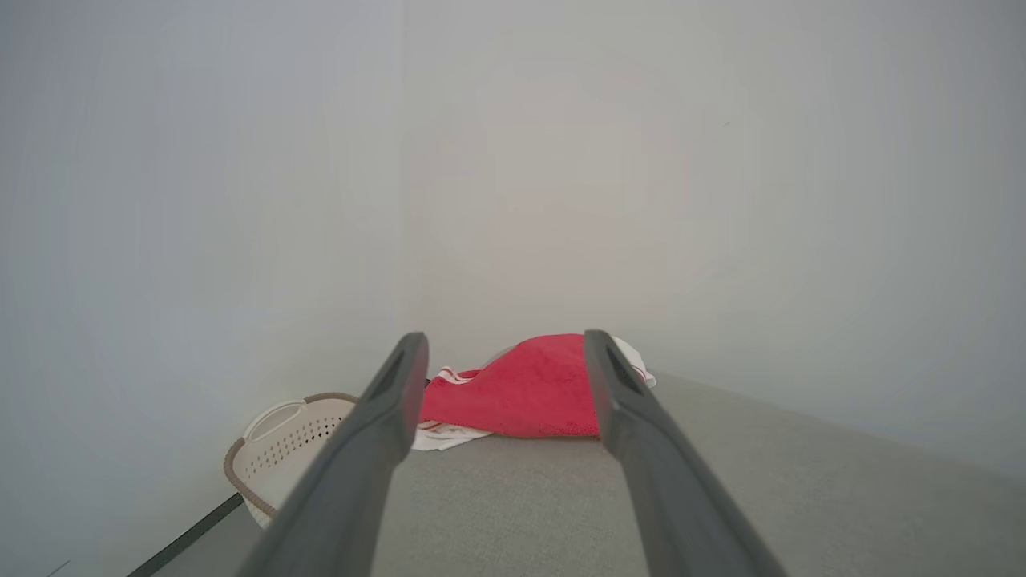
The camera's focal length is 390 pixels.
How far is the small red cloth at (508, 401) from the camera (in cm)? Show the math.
Actual size ≈ 8.3 cm
Endpoints: (508, 352), (509, 435)
Apparent size = sqrt((509 - 508)^2 + (435 - 352)^2) = 83 px
Depth = focal length * actual size / apparent size = 390 * 8.3 / 83 = 39.0 cm
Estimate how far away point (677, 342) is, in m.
0.698
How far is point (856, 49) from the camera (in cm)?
46.7
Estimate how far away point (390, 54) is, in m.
0.762
